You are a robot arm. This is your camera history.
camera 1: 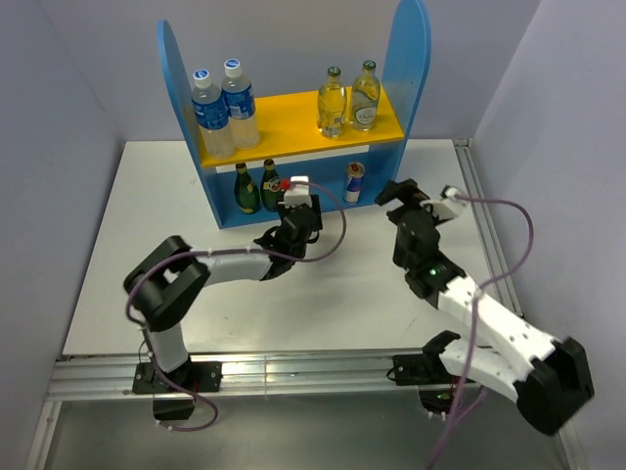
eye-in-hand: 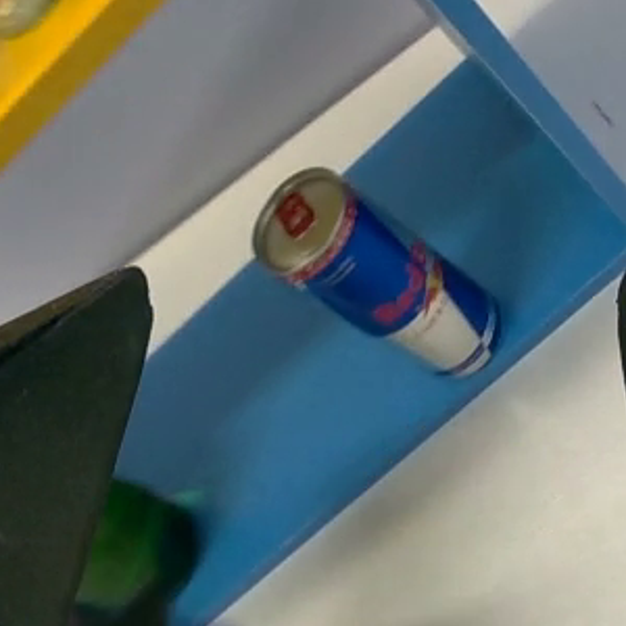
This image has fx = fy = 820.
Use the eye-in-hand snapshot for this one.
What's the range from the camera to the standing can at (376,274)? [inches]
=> 13.7 inches
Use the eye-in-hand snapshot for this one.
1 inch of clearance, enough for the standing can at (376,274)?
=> no
